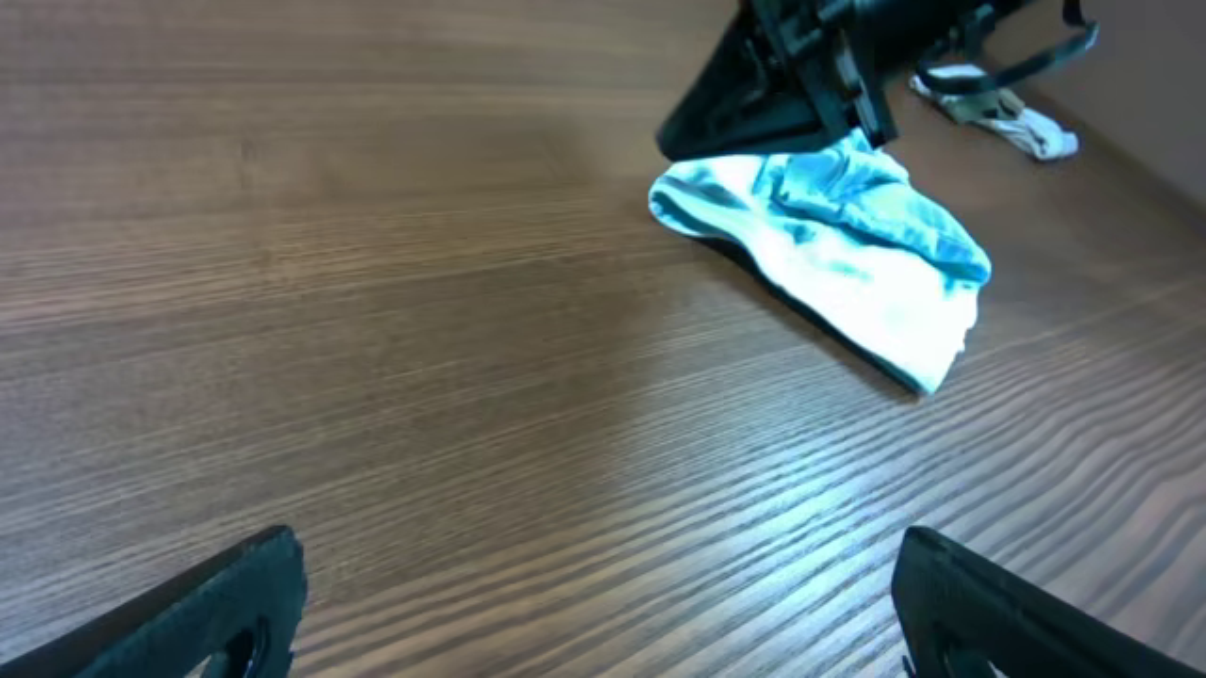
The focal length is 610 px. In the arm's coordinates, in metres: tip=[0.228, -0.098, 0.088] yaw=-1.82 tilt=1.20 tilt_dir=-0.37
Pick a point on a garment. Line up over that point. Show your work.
Garment: at (852, 242)
Where the gripper would land: below the picture
Error right in the picture ≈ 0.186 m
Error up in the picture ≈ 0.252 m
Picture right, in the arm's axes = (cos(yaw), sin(yaw)) = (cos(-1.82), sin(-1.82)) = (-0.247, -0.969)
Picture up, in the arm's axes = (-sin(yaw), cos(yaw)) = (0.969, -0.247)
Move = error right · picture right + error up · picture up = 0.186 · (-0.247, -0.969) + 0.252 · (0.969, -0.247) = (0.198, -0.242) m
Target = tip + move = (0.228, -0.098) + (0.198, -0.242) = (0.426, -0.340) m
Distance to move = √(0.198² + (-0.242)²) = 0.313 m
Lined up before the move (within 0.02 m)? 0.313 ≥ 0.02, so no
